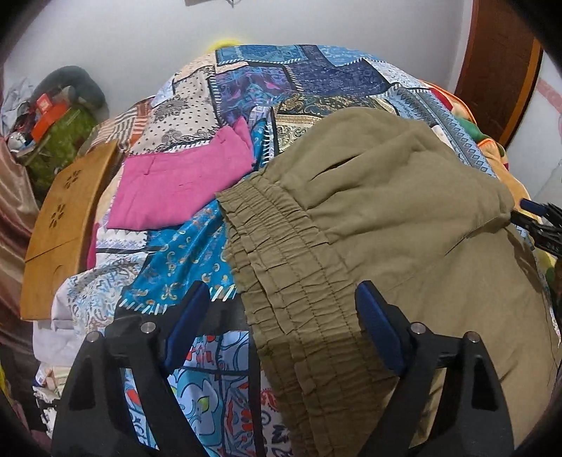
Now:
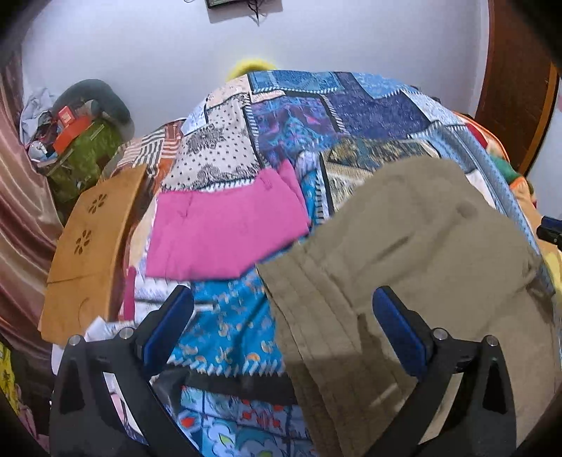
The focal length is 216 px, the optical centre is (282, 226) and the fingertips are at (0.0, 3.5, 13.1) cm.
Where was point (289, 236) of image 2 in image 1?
[235, 177]
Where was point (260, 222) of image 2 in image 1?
[212, 171]
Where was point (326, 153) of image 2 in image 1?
[276, 106]
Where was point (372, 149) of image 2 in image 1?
[320, 99]
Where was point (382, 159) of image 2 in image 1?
[328, 106]
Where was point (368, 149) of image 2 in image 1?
[316, 99]
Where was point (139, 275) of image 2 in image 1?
[101, 227]
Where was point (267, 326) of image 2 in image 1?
[208, 258]
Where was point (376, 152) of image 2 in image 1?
[324, 101]
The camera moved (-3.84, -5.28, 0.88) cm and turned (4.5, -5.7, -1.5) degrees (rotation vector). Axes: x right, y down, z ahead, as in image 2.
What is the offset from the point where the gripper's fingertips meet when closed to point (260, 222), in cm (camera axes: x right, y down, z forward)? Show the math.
In image 1: (212, 171)
Lens distortion: too large to triangulate
Depth ≈ 29.0 cm
Right of the camera = (x − centre x) × depth ÷ focal length = (260 − 282) × 29.0 ÷ 216 = -3.0 cm
Down from the camera = (y − centre y) × depth ÷ focal length = (222 − 226) × 29.0 ÷ 216 = -0.5 cm
From the fingertips = (right, down, depth) − fingertips = (-3.0, -0.5, 29.0) − (0.0, 3.5, 13.1) = (-3.0, -4.0, 15.9) cm
Would the fingertips close on that exact spot? no
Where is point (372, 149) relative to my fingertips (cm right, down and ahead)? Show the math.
In image 1: (320, 99)
Lens distortion: too large to triangulate
Depth ≈ 26.4 cm
Right of the camera ≈ 12.4 cm
Down from the camera ≈ -10.5 cm
From the fingertips = (right, down, depth) − fingertips = (12.4, -10.5, 26.4) − (0.0, 3.5, 13.1) = (12.4, -14.0, 13.3) cm
Would the fingertips close on that exact spot? no
